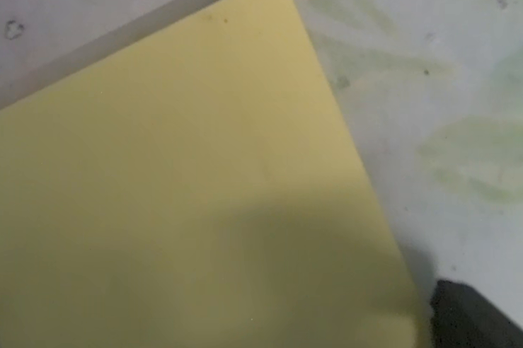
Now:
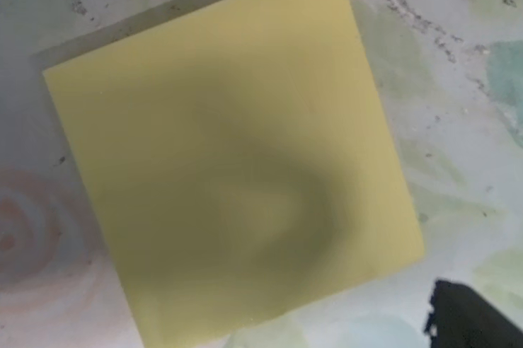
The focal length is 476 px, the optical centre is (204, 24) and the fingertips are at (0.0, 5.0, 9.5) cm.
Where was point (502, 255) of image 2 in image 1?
[456, 127]
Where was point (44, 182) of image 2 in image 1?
out of view
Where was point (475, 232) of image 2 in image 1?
[416, 97]
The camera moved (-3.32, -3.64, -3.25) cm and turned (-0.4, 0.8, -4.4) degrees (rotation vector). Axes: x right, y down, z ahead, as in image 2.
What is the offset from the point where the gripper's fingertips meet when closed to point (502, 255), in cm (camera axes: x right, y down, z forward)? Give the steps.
Same point in image 1: (456, 127)
Lens distortion: small, but non-square pixels can throw off triangulation
Depth by eye ≈ 12.9 cm
Right of the camera ≈ 8.1 cm
Down from the camera ≈ 5.9 cm
Offset = (right, down, depth) - fingertips = (8.1, 5.9, 12.9) - (0.0, 5.0, 9.5) = (8.1, 0.9, 3.4) cm
Between the fingers? no
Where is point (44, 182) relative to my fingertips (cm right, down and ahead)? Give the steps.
Same point in image 1: out of view, so can't triangulate
Depth by eye ≈ 12.3 cm
Right of the camera ≈ -4.1 cm
Down from the camera ≈ 3.8 cm
Offset = (right, down, depth) - fingertips = (-4.1, 3.8, 12.3) - (0.0, 5.0, 9.5) = (-4.1, -1.2, 2.8) cm
Between the fingers? no
